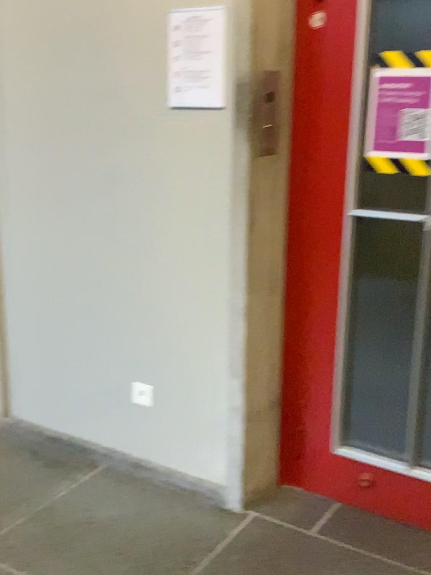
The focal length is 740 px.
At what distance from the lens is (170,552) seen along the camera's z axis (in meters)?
2.39

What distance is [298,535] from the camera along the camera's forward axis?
98.3 inches

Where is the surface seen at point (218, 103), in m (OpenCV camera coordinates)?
(0.01, -0.59, 2.37)

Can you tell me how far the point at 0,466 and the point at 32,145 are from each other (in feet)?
4.18

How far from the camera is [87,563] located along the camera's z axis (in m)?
2.33

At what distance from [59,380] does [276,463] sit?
965 mm

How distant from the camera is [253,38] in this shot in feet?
7.49

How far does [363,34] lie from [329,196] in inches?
20.7

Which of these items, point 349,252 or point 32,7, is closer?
point 349,252

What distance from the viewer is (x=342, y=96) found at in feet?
7.84

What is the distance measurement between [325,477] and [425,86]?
1.40m

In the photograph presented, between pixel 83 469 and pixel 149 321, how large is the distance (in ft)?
2.24

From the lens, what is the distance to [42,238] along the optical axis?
2.93 meters

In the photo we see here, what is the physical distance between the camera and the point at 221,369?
259 cm

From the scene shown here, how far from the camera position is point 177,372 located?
2714 millimetres

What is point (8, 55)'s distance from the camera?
9.27 ft

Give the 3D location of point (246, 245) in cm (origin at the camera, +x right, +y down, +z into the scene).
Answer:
(10, -14, 247)

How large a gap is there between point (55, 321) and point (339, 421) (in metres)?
1.19

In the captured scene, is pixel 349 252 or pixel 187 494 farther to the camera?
pixel 187 494

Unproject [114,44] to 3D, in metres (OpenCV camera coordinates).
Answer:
(-0.35, -0.84, 2.55)
